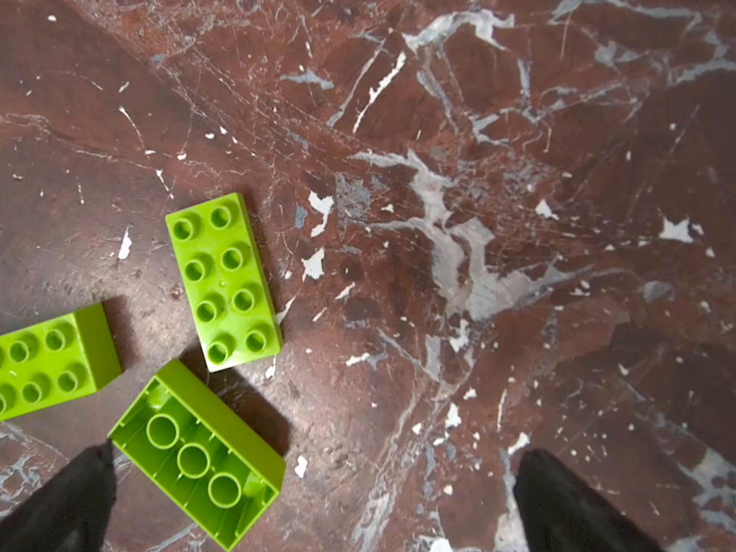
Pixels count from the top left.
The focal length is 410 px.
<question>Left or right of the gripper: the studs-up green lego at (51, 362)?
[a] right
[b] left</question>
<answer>[b]</answer>
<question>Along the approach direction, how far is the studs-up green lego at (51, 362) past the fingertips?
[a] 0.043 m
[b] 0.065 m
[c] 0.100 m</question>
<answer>[b]</answer>
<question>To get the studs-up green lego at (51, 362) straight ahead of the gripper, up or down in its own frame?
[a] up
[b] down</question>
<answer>[b]</answer>
